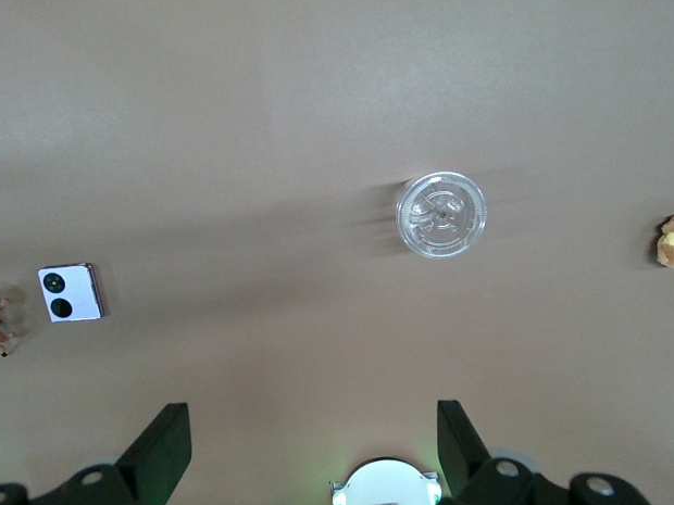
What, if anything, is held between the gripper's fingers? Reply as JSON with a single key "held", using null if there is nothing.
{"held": null}
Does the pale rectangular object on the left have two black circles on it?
Yes, two black circles.
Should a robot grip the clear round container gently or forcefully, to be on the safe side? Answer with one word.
Gently
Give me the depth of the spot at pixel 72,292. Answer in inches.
24.4 inches
